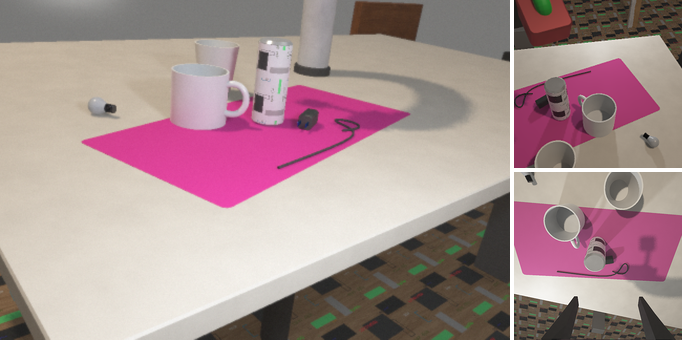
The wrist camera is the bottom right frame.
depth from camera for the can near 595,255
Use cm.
27.9

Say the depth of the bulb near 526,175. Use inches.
12.4

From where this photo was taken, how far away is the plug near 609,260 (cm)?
40.6

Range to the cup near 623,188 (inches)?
12.9

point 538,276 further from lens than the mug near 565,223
yes

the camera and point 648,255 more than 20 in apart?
no

